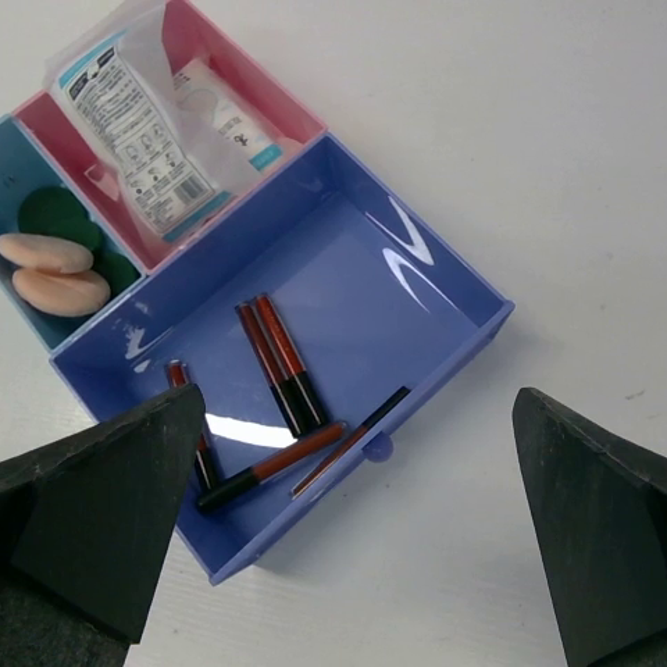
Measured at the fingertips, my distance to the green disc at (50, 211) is 37.8 cm.
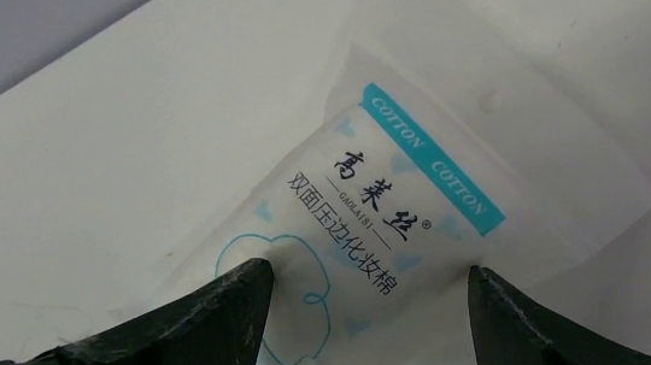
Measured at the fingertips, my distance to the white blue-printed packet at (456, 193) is 3.8 cm.
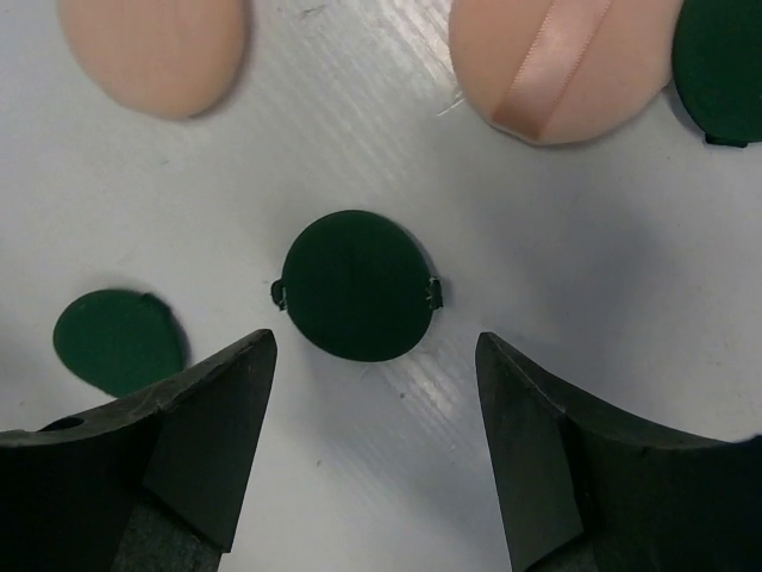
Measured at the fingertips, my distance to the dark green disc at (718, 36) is 12.0 cm.
